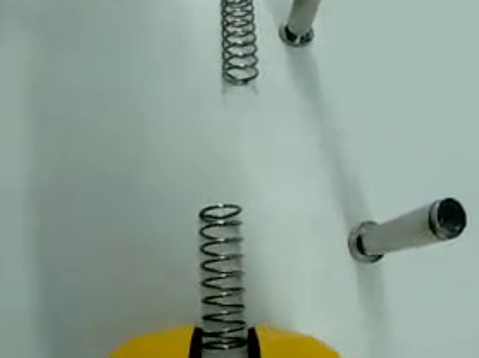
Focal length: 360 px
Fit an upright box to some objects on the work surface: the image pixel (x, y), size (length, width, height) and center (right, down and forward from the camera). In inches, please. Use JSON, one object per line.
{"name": "metal cylindrical pin", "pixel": [445, 219], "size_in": [0.5, 0.5, 2.3], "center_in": [2.0, 0.7, 4.4]}

